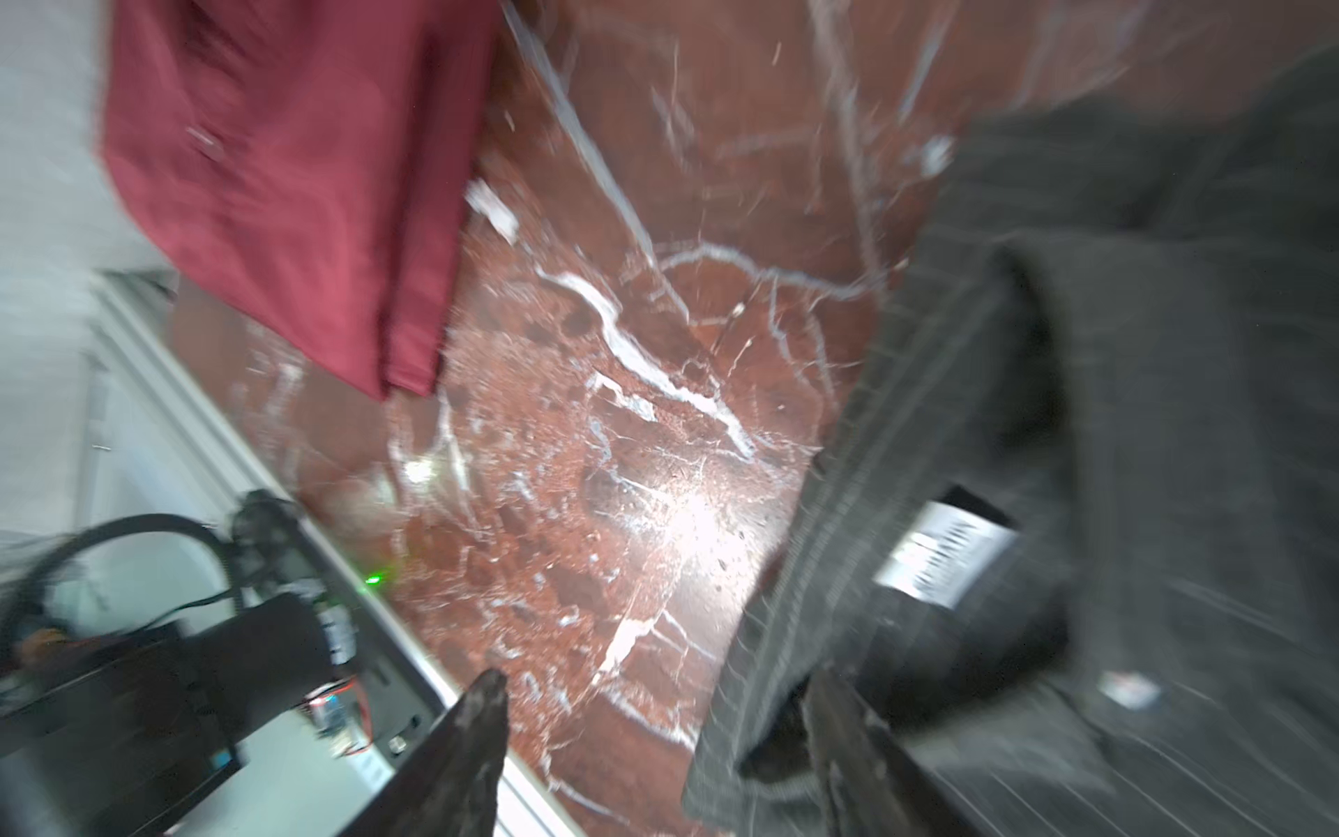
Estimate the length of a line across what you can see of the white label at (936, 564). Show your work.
Real size ≈ 3.1 cm
Edge pixels: (912, 597), (975, 515)
Apparent size = √((975 − 912)² + (597 − 515)²) = 103 px
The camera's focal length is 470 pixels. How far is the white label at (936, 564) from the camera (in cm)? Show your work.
Depth = focal length × real size ÷ apparent size = 470 × 3.1 ÷ 103 = 14.1 cm
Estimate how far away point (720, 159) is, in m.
0.17
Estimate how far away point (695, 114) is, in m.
0.17
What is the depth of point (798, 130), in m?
0.16
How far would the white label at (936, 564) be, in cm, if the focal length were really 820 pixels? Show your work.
Depth = focal length × real size ÷ apparent size = 820 × 3.1 ÷ 103 = 24.7 cm
